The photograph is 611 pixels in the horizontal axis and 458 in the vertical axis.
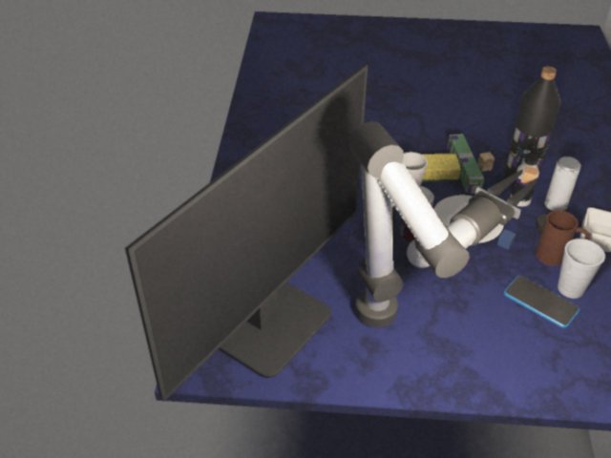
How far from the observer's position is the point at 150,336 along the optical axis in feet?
3.73

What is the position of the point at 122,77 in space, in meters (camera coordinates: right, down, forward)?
(-0.988, -0.818, 3.927)

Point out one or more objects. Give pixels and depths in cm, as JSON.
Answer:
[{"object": "monitor", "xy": [250, 247], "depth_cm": 127.9}, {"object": "cube", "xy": [506, 239], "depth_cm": 165.4}]

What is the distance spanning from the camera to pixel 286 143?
1.23 m

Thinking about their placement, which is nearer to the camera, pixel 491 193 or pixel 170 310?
pixel 170 310

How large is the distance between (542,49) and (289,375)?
4.857 ft

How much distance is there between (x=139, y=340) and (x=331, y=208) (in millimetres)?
1406

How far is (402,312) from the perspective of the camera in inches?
60.33

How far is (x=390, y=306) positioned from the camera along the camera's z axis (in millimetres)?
1498

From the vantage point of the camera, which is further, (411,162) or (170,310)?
(411,162)

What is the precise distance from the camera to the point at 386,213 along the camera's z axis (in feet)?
4.25

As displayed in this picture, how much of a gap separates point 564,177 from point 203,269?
93.7 cm

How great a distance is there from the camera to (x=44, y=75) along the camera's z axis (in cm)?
393.6

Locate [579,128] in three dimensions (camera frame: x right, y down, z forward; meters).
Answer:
(0.761, -0.279, 2.014)

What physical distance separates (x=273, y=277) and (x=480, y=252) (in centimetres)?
53.2

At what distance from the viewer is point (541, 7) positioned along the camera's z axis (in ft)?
14.92

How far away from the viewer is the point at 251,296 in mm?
1361

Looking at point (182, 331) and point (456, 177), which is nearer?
point (182, 331)
